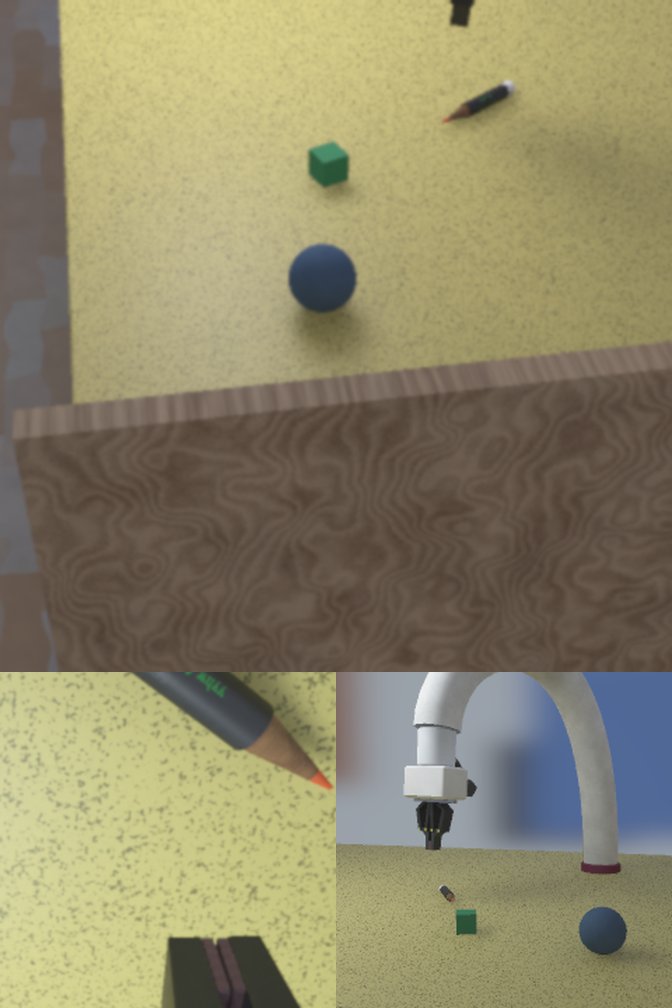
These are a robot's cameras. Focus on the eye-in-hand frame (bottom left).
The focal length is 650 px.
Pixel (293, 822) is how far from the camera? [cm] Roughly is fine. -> 22 cm.
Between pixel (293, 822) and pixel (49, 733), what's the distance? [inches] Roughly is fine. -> 3 in.
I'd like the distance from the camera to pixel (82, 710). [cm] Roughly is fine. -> 19 cm.
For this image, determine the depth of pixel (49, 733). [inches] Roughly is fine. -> 8 in.
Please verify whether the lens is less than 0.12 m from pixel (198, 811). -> No.
